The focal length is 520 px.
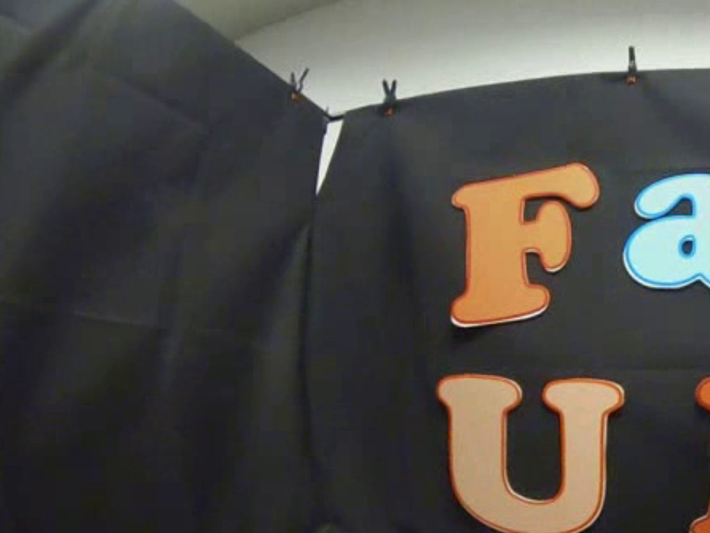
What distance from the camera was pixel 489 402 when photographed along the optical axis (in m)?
0.778

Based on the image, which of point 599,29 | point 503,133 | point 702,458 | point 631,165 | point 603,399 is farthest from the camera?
point 599,29

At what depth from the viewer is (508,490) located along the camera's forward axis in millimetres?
724

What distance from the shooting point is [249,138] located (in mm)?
1009

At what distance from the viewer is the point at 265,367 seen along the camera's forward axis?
0.929 m

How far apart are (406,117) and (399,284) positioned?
0.443 metres

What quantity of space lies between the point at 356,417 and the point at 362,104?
0.818m

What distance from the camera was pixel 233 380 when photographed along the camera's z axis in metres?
0.877

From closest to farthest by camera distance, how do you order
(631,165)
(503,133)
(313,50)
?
(631,165) → (503,133) → (313,50)

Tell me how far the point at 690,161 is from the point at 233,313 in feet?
2.815

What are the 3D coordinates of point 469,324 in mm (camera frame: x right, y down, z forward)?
(195, 113, 849)

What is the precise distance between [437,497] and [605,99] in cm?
90.9

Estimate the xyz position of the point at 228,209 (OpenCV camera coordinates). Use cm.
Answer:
(-25.0, -12.0, 95.4)

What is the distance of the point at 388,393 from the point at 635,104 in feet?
2.553

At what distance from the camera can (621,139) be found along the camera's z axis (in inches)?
32.10

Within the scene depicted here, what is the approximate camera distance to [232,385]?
34.40 inches

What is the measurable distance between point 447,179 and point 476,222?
0.446 ft

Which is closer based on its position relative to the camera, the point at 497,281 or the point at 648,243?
the point at 648,243

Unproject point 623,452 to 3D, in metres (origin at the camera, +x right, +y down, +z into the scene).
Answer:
(0.370, 0.313, 0.618)

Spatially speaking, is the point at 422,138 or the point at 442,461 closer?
the point at 442,461

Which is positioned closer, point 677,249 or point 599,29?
point 677,249

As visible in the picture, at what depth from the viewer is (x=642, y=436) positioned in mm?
606

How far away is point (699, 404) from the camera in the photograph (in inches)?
22.13
